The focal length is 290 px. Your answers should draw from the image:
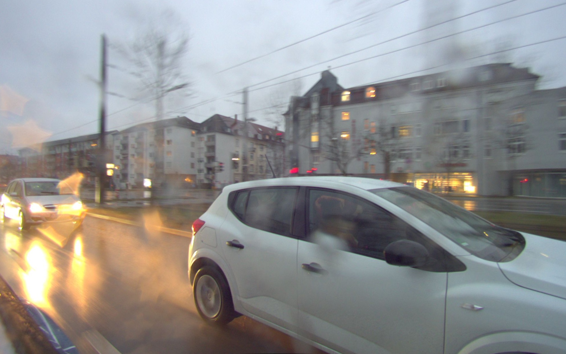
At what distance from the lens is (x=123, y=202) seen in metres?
22.9

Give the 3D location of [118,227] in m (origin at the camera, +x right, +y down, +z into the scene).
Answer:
(-5.78, 1.71, 10.26)

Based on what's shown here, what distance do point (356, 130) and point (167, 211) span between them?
37168mm

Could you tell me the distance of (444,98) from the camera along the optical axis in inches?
192

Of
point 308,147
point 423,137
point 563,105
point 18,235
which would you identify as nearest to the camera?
point 18,235

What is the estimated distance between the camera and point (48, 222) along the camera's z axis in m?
9.91

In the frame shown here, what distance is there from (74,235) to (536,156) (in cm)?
3935

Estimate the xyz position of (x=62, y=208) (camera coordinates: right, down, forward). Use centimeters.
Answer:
(-773, 105, 1022)

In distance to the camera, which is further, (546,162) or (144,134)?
(144,134)

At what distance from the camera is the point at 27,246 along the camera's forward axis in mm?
9527

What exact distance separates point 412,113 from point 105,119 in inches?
1537

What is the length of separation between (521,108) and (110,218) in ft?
131

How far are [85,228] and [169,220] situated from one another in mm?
3221

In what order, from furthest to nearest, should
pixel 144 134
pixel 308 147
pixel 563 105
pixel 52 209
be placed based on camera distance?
pixel 144 134
pixel 308 147
pixel 563 105
pixel 52 209

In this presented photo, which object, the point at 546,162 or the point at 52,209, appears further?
the point at 546,162

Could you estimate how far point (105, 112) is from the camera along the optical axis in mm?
14465

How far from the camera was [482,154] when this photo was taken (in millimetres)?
37495

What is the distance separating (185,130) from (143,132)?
493 inches

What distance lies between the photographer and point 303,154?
49147mm

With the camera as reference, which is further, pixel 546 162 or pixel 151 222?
pixel 546 162

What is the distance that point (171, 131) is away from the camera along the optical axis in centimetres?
7028

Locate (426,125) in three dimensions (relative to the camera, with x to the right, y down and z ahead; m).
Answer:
(19.82, -6.91, 40.90)

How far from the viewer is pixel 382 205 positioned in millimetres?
3383
